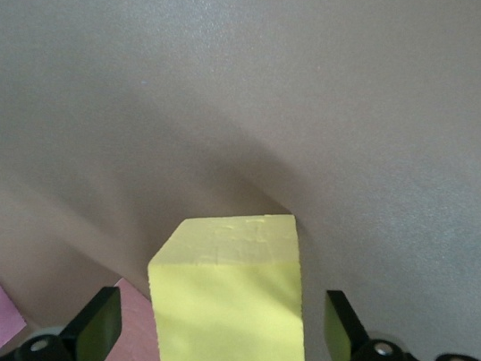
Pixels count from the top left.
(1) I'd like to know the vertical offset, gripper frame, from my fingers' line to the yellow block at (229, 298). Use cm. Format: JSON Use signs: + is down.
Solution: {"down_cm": -1.4}
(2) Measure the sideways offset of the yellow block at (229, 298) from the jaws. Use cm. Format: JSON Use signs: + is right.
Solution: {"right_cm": 0.4}
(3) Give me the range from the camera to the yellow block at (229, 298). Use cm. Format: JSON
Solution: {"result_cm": 14.1}
